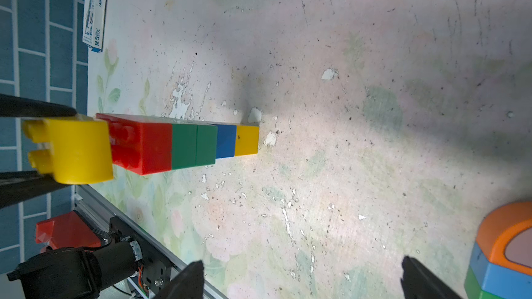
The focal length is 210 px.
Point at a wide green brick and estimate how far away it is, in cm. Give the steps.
Pixel: (185, 135)
Endpoints: (184, 167), (185, 123)
Size in pixels = sqrt((185 - 184)**2 + (167 - 123)**2) = 44 px
Real size ~ 3.1 cm
Depth = focal length * real size / size in pixels = 210 * 3.1 / 44 = 14.8 cm
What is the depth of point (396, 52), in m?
0.182
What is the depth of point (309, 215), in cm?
23.0
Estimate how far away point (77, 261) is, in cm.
31.5
